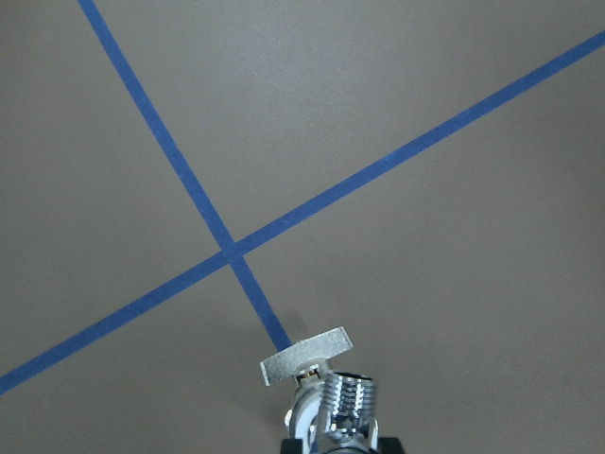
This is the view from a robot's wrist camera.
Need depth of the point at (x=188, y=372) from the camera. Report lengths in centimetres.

27.4 centimetres, roughly.

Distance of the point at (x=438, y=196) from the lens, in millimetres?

298 millimetres, roughly.

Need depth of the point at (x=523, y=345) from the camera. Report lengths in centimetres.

Estimated at 27.5 centimetres.

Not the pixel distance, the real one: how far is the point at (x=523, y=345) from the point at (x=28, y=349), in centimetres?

It comes to 31.4 centimetres.

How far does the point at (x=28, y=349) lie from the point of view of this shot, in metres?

0.278 metres, roughly.

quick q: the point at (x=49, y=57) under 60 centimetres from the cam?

Yes.

